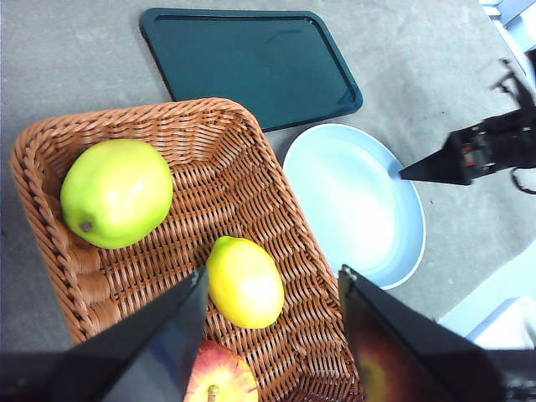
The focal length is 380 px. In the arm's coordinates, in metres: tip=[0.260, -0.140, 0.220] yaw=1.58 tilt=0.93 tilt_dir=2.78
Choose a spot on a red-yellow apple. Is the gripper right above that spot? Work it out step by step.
Red-yellow apple: at (219, 381)
Going straight down, the gripper lands at: (157, 348)
Gap right in the picture ≈ 0.027 m
Gap up in the picture ≈ -0.026 m
Picture right, in the arm's axes = (cos(yaw), sin(yaw)) = (cos(1.58), sin(1.58)) = (-0.009, 1.000)
Picture up, in the arm's axes = (-sin(yaw), cos(yaw)) = (-1.000, -0.009)
Move = gap right · picture right + gap up · picture up = 0.027 · (-0.009, 1.000) + (-0.026) · (-1.000, -0.009) = (0.026, 0.027) m
Target = tip + move = (0.260, -0.140) + (0.026, 0.027) = (0.286, -0.113) m
Length of the move = √(0.026² + 0.027²) = 0.037 m
Lined up (within 0.02 m)? 0.037 ≥ 0.02, so no
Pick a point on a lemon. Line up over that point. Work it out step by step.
Lemon: at (244, 280)
Going straight down, the gripper lands at: (157, 348)
Gap right in the picture ≈ 0.046 m
Gap up in the picture ≈ 0.044 m
Picture right, in the arm's axes = (cos(yaw), sin(yaw)) = (cos(1.58), sin(1.58)) = (-0.009, 1.000)
Picture up, in the arm's axes = (-sin(yaw), cos(yaw)) = (-1.000, -0.009)
Move = gap right · picture right + gap up · picture up = 0.046 · (-0.009, 1.000) + 0.044 · (-1.000, -0.009) = (-0.044, 0.046) m
Target = tip + move = (0.260, -0.140) + (-0.044, 0.046) = (0.216, -0.094) m
Length of the move = √((-0.044)² + 0.046²) = 0.064 m
Lined up before the move (within 0.02 m)? 0.064 ≥ 0.02, so no
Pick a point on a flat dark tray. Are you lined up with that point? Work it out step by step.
Flat dark tray: at (251, 63)
Going straight down, the gripper lands at: (157, 348)
Gap right in the picture ≈ 0.064 m
Gap up in the picture ≈ 0.329 m
Picture right, in the arm's axes = (cos(yaw), sin(yaw)) = (cos(1.58), sin(1.58)) = (-0.009, 1.000)
Picture up, in the arm's axes = (-sin(yaw), cos(yaw)) = (-1.000, -0.009)
Move = gap right · picture right + gap up · picture up = 0.064 · (-0.009, 1.000) + 0.329 · (-1.000, -0.009) = (-0.330, 0.061) m
Target = tip + move = (0.260, -0.140) + (-0.330, 0.061) = (-0.070, -0.079) m
Length of the move = √((-0.330)² + 0.061²) = 0.336 m
Lined up (within 0.02 m)? 0.336 ≥ 0.02, so no
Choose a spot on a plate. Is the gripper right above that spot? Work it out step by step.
Plate: at (360, 209)
Going straight down, the gripper lands at: (157, 348)
Gap right in the picture ≈ 0.221 m
Gap up in the picture ≈ 0.170 m
Picture right, in the arm's axes = (cos(yaw), sin(yaw)) = (cos(1.58), sin(1.58)) = (-0.009, 1.000)
Picture up, in the arm's axes = (-sin(yaw), cos(yaw)) = (-1.000, -0.009)
Move = gap right · picture right + gap up · picture up = 0.221 · (-0.009, 1.000) + 0.170 · (-1.000, -0.009) = (-0.172, 0.219) m
Target = tip + move = (0.260, -0.140) + (-0.172, 0.219) = (0.088, 0.079) m
Length of the move = √((-0.172)² + 0.219²) = 0.278 m
Lined up (within 0.02 m)? 0.278 ≥ 0.02, so no
